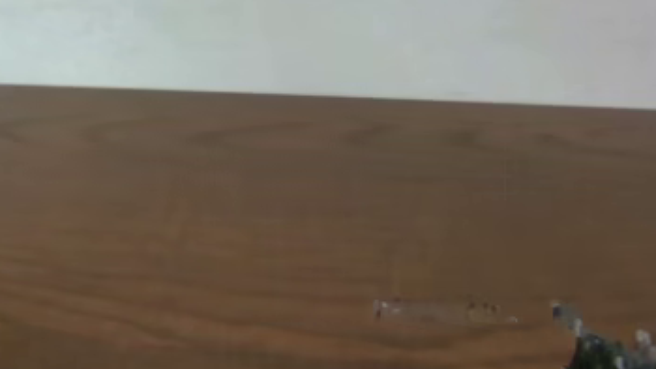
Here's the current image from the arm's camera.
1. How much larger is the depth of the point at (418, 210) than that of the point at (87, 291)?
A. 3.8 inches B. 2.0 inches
A
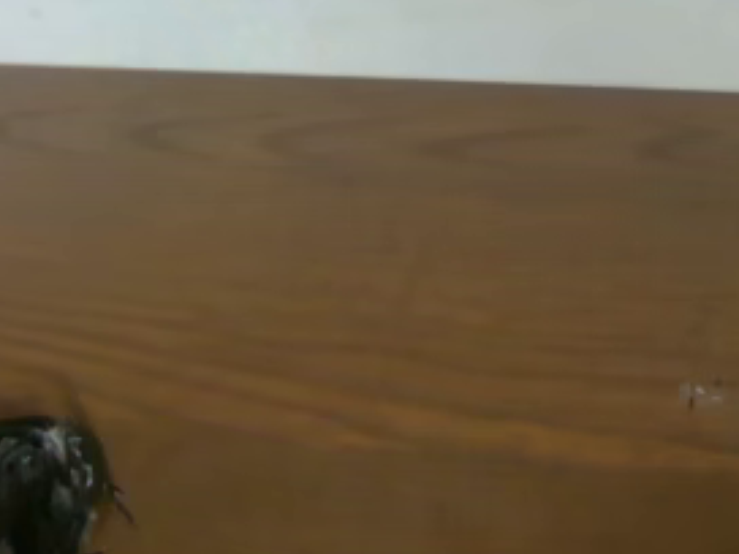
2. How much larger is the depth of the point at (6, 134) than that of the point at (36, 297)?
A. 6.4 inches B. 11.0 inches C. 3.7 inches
A
